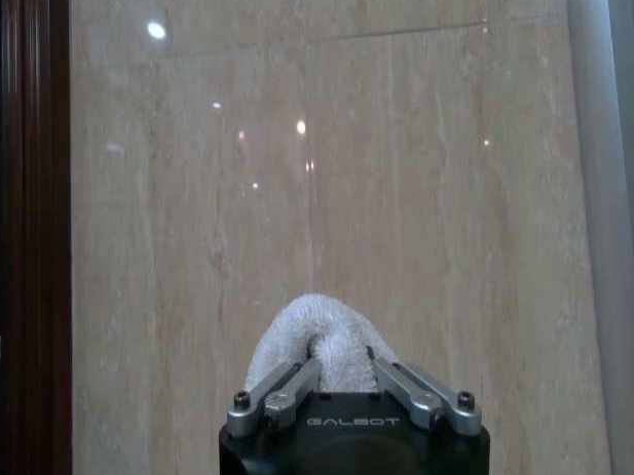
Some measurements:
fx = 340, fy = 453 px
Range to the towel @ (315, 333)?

~0.166 metres

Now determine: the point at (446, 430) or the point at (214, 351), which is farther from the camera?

The point at (214, 351)

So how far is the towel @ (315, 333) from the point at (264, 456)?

~0.065 metres

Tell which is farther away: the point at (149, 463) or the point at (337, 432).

The point at (149, 463)

